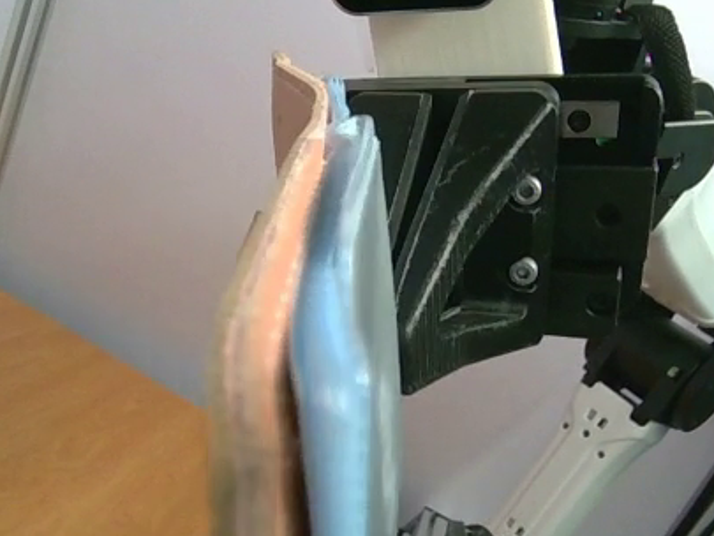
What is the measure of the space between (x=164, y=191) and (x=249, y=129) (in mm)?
139

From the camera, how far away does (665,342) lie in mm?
468

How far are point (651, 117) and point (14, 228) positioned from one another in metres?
0.943

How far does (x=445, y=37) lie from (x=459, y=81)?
13 millimetres

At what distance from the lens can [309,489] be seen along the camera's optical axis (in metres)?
0.061

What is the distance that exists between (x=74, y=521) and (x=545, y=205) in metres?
0.595

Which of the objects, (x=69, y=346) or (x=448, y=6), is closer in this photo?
(x=448, y=6)

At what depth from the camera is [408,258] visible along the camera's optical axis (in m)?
0.134

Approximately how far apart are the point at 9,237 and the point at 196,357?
310mm

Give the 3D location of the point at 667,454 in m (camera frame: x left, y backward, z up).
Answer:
(-0.364, -0.786, -0.218)

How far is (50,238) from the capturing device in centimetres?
93.9

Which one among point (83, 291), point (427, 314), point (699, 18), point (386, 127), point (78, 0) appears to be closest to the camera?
point (427, 314)

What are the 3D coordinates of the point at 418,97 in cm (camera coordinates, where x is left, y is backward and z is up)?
(-1.5, -17.1, 4.1)

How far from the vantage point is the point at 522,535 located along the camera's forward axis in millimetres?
503

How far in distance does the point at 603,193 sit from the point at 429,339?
0.276 feet

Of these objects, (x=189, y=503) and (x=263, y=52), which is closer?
(x=189, y=503)

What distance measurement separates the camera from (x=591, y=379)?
0.498 meters

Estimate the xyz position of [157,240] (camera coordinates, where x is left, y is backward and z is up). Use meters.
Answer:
(0.257, -0.900, 0.034)

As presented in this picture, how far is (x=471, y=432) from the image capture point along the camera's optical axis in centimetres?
84.6

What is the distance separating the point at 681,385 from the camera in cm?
45.6

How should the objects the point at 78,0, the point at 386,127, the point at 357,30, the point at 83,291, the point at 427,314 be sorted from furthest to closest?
the point at 83,291 → the point at 78,0 → the point at 357,30 → the point at 386,127 → the point at 427,314

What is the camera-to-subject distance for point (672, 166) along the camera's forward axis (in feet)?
0.912
